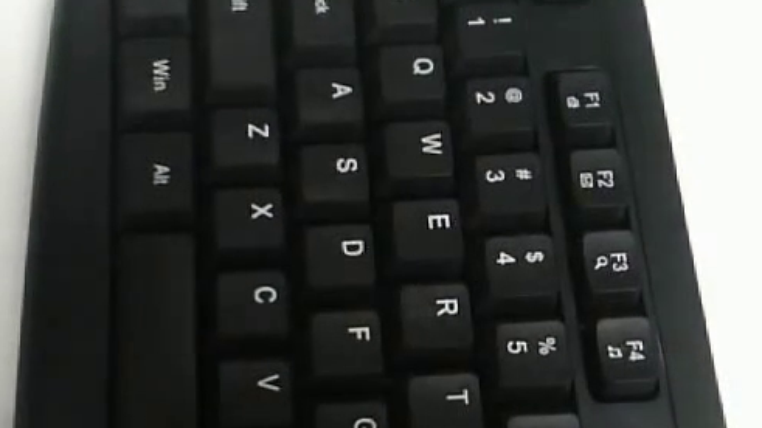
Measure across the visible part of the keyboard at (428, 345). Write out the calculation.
Actual span ~ 14.1 cm
Endpoints: (22, 334), (708, 354)
Span in the image = sqrt((708 - 22)**2 + (354 - 334)**2) = 686 px
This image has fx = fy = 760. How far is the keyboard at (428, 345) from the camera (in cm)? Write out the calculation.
Depth = focal length * actual span / span in the image = 760 * 14.1 / 686 = 15.6 cm
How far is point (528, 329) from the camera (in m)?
0.154
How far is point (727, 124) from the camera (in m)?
0.191
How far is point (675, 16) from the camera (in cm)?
19.8
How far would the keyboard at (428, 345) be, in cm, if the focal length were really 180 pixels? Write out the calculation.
Depth = focal length * actual span / span in the image = 180 * 14.1 / 686 = 3.7 cm
